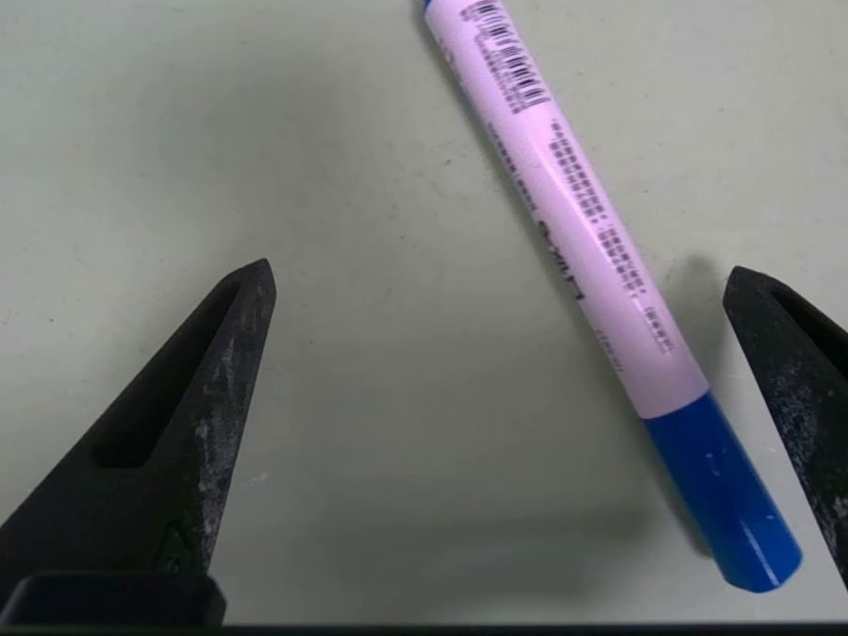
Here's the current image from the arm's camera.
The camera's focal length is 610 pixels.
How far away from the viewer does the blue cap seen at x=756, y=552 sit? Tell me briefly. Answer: The blue cap seen at x=756, y=552 lies at roughly 119 mm from the camera.
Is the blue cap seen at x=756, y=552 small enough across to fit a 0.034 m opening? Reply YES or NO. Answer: YES
